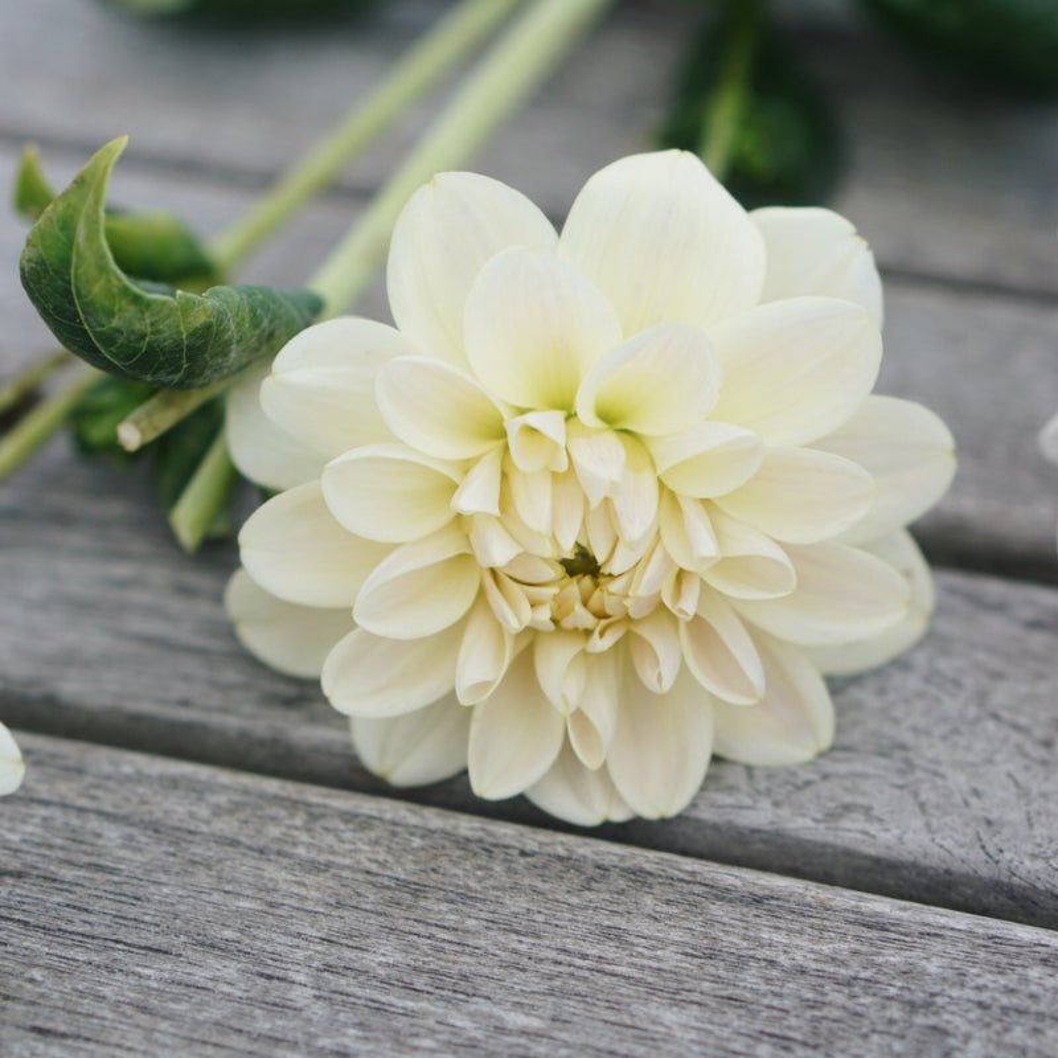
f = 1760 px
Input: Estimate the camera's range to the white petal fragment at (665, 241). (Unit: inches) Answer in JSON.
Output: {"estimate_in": 9.6}
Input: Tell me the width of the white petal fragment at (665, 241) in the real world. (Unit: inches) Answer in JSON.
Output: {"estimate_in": 1.1}
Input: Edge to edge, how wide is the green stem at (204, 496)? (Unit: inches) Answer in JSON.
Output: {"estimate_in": 0.3}
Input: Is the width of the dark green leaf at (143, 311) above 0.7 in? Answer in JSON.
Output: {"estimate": true}
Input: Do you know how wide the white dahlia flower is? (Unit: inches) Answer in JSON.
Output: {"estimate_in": 3.9}
